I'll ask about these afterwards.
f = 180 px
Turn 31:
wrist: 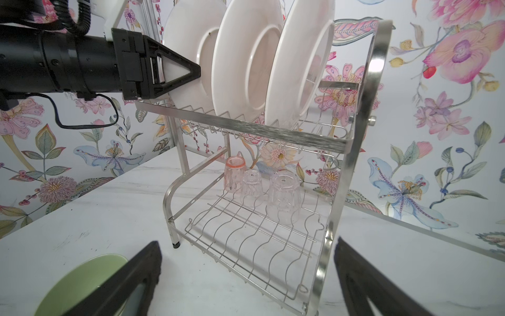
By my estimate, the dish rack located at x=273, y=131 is 16.3cm from the camera.
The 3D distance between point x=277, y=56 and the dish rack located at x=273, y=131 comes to 6.4cm.
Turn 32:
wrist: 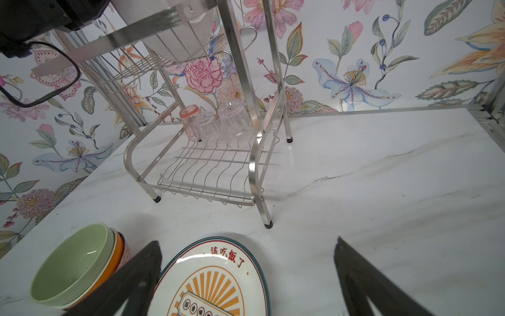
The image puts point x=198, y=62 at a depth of 60.7cm.
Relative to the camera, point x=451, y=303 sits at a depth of 21.3cm.
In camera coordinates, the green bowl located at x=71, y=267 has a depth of 32.1cm.
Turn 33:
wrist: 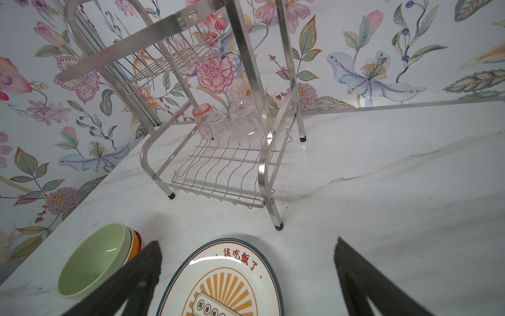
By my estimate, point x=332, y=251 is 28.1cm from the camera.
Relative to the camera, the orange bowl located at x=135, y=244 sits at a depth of 33.2cm.
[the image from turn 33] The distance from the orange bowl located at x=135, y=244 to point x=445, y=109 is 69.5cm.
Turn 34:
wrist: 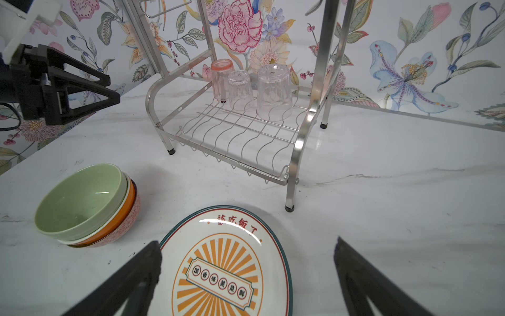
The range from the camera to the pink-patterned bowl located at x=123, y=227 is 28.0cm.
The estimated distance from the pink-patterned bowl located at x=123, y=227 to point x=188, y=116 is 33.4cm.
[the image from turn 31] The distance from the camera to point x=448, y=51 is 34.5cm.
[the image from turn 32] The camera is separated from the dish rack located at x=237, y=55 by 21.4cm.
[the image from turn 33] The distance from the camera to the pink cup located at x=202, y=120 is 49.5cm.
